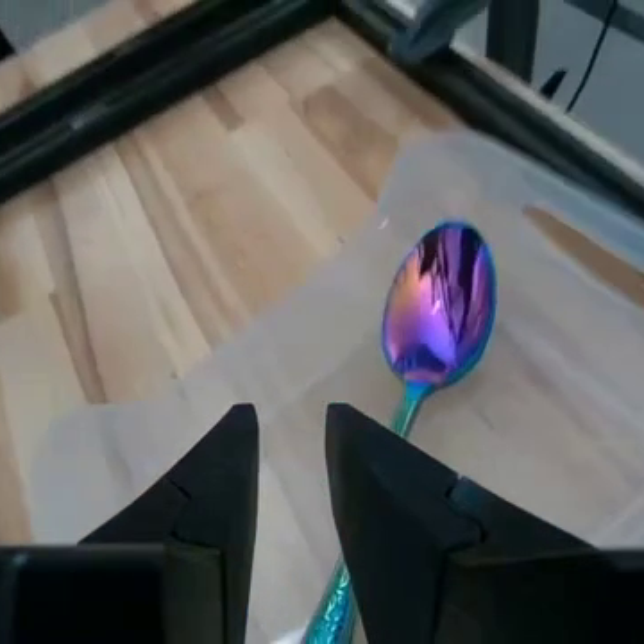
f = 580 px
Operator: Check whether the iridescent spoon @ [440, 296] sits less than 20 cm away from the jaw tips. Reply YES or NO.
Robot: YES
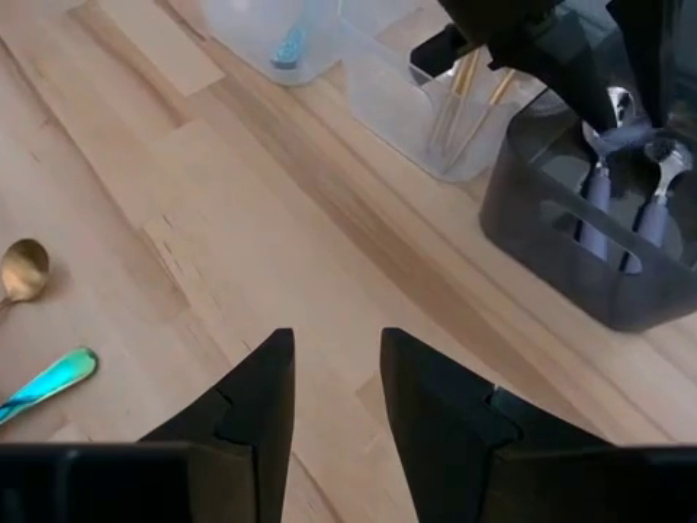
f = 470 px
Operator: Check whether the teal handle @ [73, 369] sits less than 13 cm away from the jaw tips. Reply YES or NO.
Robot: NO
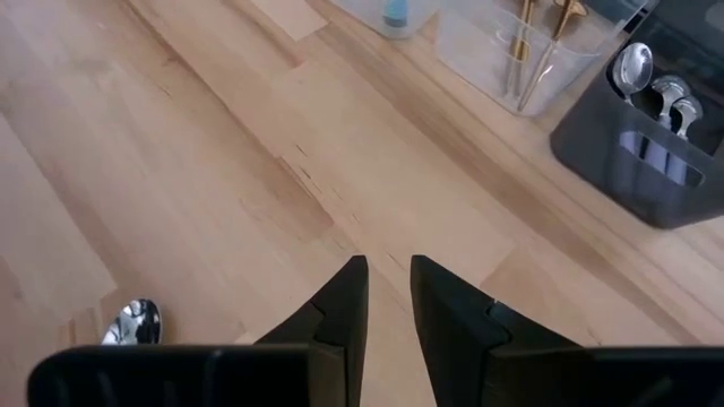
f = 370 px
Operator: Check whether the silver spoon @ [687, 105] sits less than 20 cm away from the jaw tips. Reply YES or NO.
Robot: NO
